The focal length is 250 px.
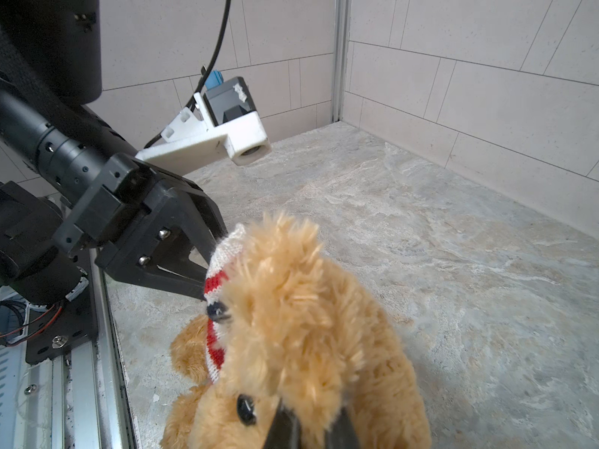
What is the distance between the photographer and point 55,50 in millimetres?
146

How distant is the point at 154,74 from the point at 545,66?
754 mm

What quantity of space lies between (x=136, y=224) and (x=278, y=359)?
14.1cm

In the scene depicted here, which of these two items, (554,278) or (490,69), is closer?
(554,278)

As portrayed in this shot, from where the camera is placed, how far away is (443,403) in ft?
0.845

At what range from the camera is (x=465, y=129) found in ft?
1.895

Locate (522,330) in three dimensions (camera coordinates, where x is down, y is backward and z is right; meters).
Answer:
(0.129, -0.313, 0.290)

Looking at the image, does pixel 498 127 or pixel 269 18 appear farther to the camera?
pixel 269 18

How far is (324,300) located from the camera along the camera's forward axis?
3.01 inches

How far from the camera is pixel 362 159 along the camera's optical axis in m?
0.656

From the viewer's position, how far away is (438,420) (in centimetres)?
24.7

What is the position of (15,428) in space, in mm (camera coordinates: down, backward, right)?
(197, -252, -292)

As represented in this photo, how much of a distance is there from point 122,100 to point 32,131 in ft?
1.605

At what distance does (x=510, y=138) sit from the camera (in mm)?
515

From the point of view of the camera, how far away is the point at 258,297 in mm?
73

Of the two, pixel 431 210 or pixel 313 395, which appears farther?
pixel 431 210

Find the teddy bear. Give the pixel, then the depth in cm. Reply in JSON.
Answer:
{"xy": [301, 319], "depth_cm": 7.0}

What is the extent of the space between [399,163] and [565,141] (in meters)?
0.289
